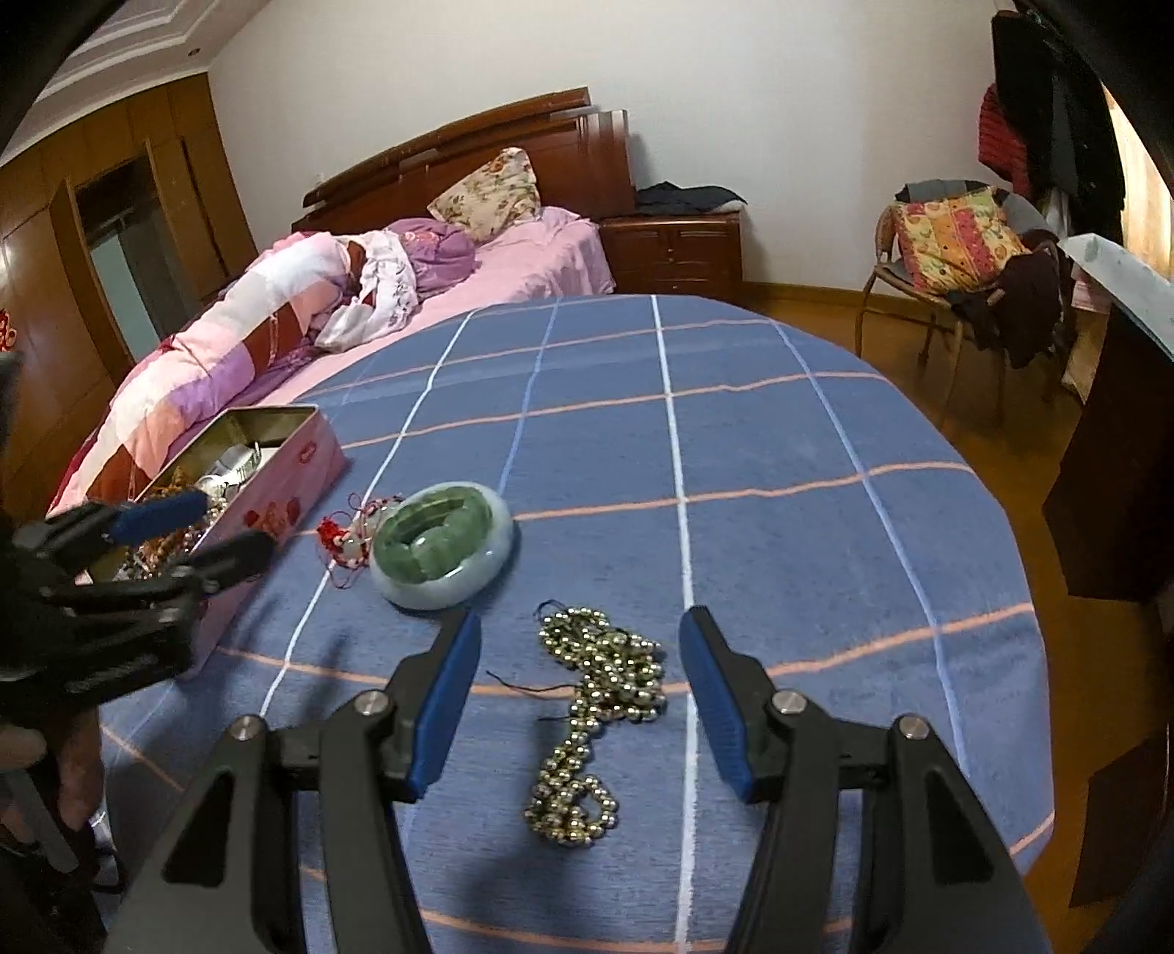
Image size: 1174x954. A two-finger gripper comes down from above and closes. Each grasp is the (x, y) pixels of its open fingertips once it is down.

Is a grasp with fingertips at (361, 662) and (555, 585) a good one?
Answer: No

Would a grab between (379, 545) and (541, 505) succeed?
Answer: Yes

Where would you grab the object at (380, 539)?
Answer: [[366, 600], [522, 498]]

